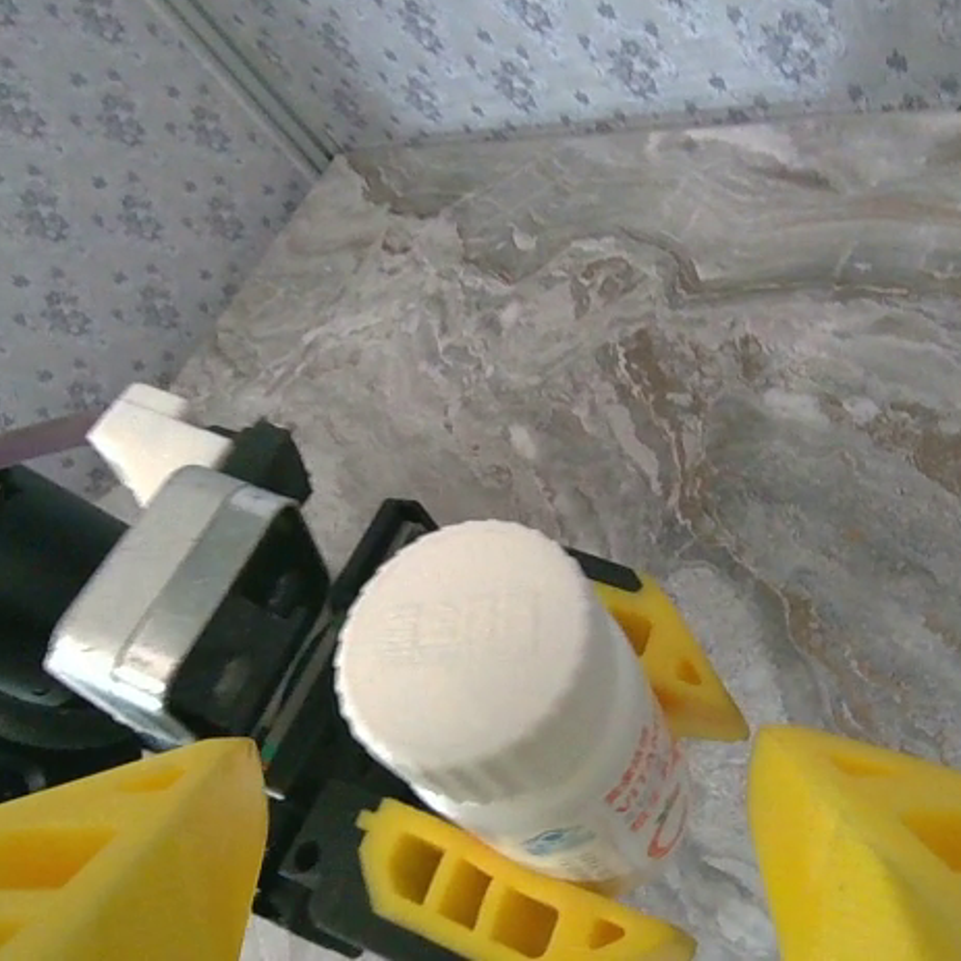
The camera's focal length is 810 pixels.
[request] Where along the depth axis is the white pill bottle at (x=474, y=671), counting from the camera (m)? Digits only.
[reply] 0.116
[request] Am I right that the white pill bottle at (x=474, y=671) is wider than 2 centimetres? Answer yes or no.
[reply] yes
